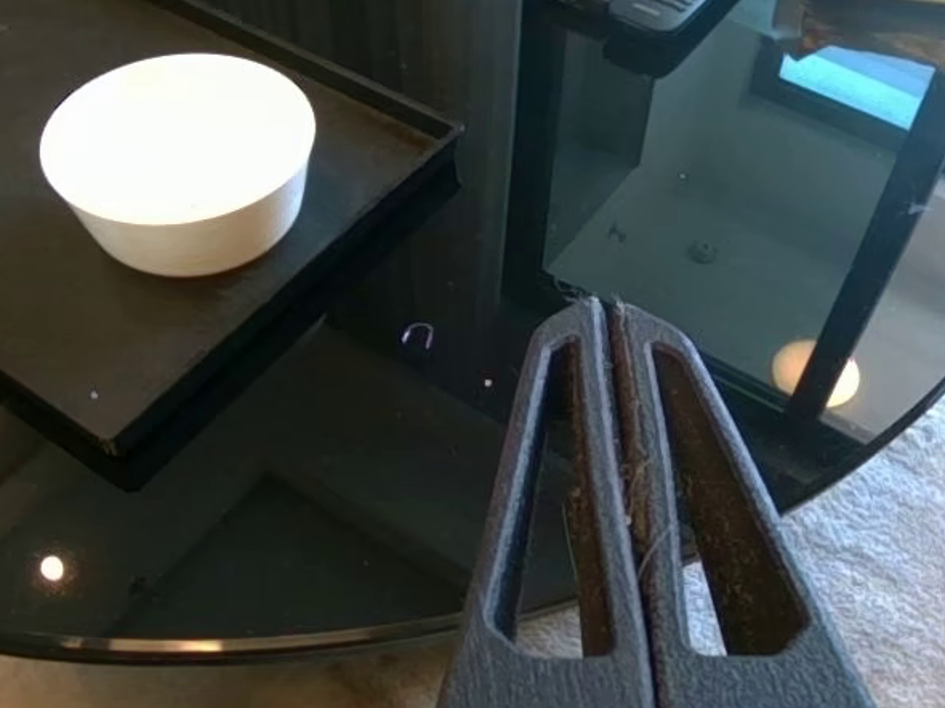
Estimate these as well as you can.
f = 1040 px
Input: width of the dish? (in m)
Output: 0.114 metres
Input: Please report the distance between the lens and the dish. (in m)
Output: 0.471 metres
